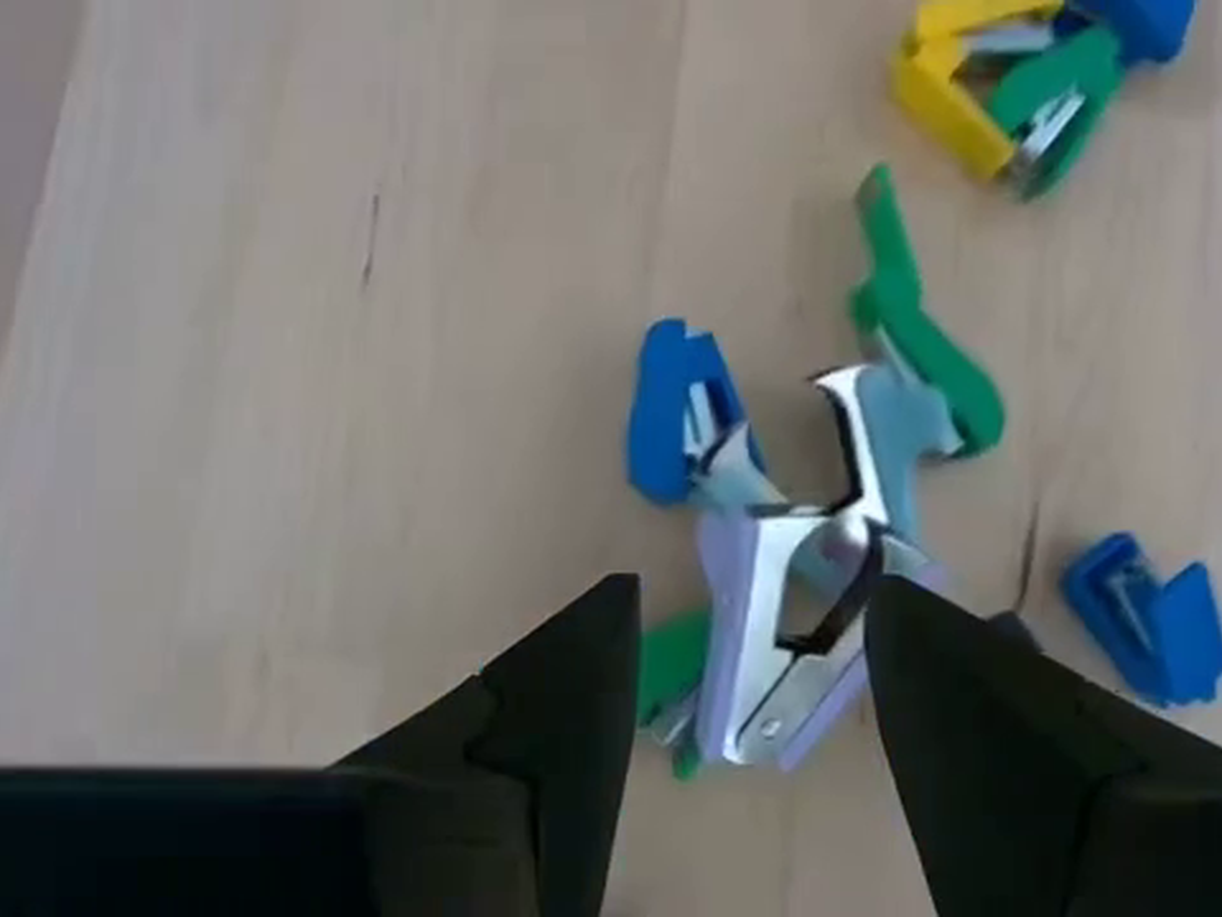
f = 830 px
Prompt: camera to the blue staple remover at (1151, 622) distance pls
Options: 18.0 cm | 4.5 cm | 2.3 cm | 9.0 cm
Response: 18.0 cm

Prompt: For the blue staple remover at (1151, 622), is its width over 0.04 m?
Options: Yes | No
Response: No

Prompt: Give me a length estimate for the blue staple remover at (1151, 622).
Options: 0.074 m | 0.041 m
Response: 0.041 m

